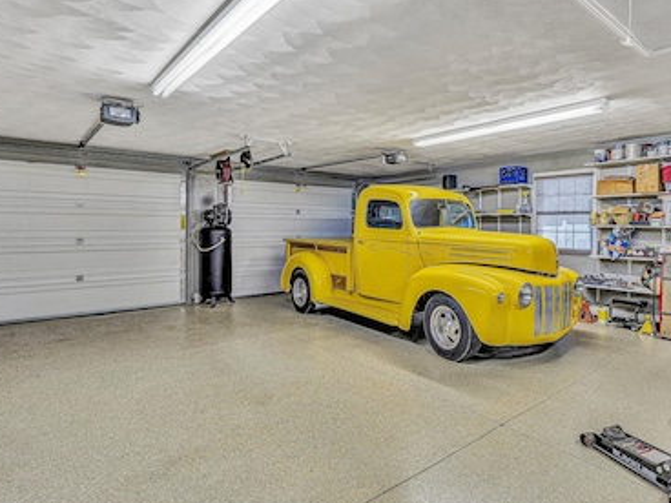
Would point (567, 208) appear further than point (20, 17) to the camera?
Yes

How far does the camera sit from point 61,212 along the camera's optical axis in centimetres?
699

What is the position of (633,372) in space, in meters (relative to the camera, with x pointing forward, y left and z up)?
(3.50, -2.75, -1.11)

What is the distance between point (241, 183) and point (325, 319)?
11.3 ft

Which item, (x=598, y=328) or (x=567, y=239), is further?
(x=567, y=239)

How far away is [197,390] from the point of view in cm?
371

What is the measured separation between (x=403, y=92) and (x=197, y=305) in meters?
5.62

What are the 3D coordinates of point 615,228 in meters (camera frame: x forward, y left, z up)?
(5.43, -4.04, 0.33)

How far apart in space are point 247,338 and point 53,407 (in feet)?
6.91

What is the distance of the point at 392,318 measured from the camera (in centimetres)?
501

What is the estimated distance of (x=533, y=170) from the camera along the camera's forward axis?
6.66 m

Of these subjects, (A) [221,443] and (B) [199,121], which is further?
(B) [199,121]

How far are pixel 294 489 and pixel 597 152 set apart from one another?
18.8 feet

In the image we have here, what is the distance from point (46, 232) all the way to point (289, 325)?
12.3 ft

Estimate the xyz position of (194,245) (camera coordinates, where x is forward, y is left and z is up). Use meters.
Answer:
(8.03, 2.32, 0.14)

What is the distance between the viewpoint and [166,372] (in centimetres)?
421

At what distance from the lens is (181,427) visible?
3.06 metres

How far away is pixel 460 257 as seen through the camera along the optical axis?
447 centimetres

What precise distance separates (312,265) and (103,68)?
12.0 feet

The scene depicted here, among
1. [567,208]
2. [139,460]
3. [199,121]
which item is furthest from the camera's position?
[567,208]

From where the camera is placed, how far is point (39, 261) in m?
6.87

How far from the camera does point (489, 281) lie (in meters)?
3.78

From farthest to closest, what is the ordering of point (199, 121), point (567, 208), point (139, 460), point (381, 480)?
point (567, 208) → point (199, 121) → point (139, 460) → point (381, 480)
